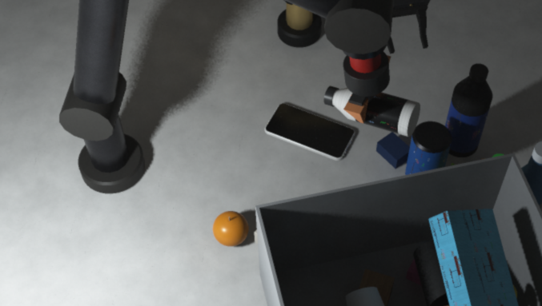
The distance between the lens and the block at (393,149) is 1.6 meters.
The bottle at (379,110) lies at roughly 1.3 meters from the camera.
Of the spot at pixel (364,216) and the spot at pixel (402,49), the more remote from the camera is the spot at pixel (402,49).
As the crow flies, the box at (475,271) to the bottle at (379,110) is 0.3 meters.
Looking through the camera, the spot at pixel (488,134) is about 1.6 meters away.
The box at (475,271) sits 1.2 meters from the camera.
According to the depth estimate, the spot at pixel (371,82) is 1.2 meters from the camera.
